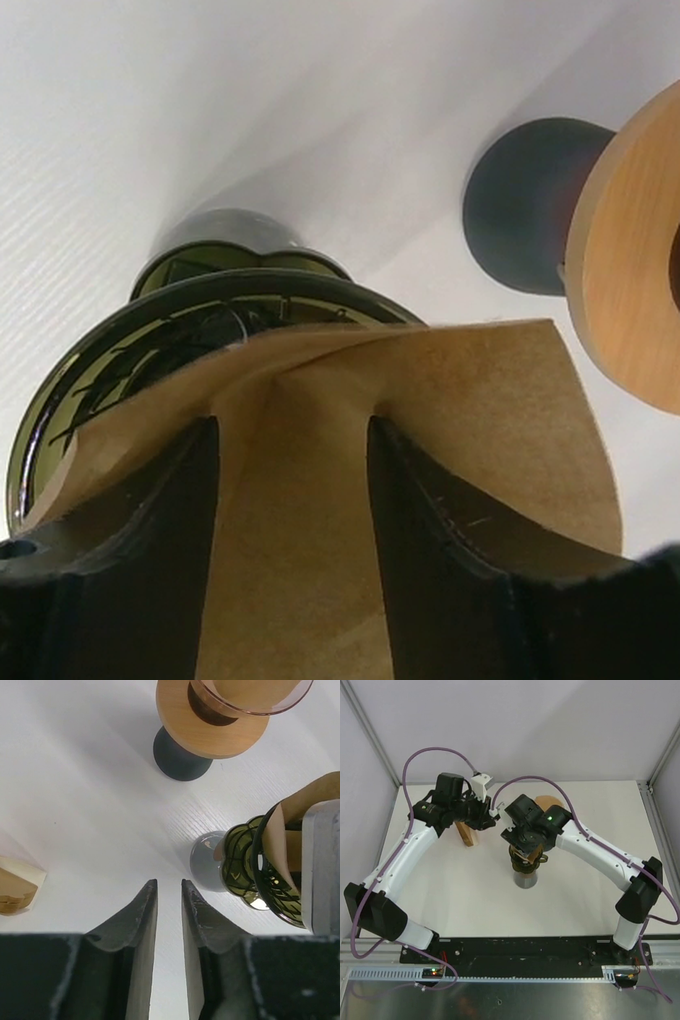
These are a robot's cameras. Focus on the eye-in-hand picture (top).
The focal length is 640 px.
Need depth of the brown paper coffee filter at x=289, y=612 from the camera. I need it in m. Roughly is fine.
Estimated at 0.15 metres.

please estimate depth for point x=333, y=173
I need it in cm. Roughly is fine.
Roughly 32 centimetres.

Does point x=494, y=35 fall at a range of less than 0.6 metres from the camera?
yes

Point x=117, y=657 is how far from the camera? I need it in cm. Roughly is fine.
About 7 centimetres.

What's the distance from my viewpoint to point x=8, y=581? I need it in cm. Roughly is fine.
Depth: 4 centimetres.

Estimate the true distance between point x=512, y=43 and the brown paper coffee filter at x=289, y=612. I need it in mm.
It's about 290 millimetres.

